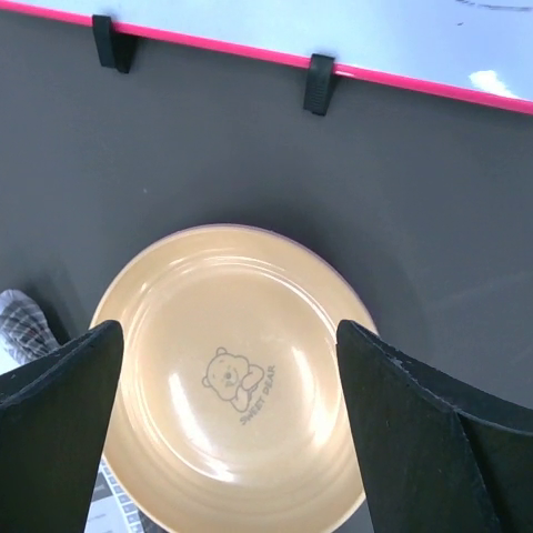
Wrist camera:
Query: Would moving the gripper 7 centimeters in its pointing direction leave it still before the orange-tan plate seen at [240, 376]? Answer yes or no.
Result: no
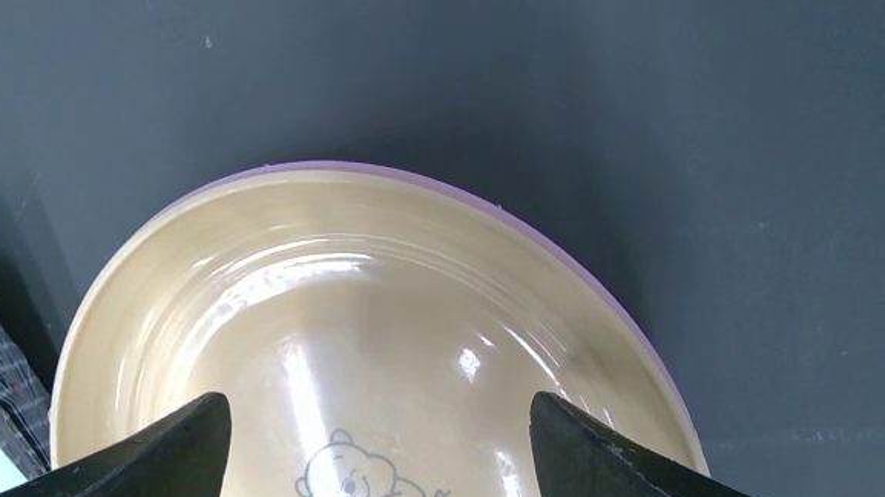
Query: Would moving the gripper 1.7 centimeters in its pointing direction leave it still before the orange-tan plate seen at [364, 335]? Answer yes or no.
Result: yes
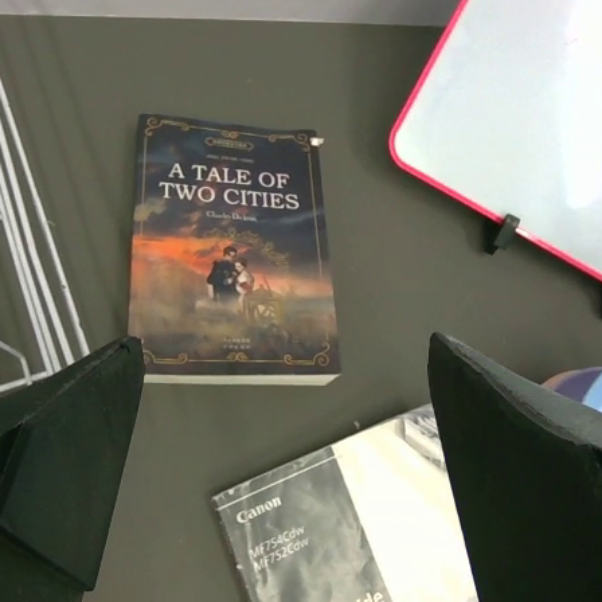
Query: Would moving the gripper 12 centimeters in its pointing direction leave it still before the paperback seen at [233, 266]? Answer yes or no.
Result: yes
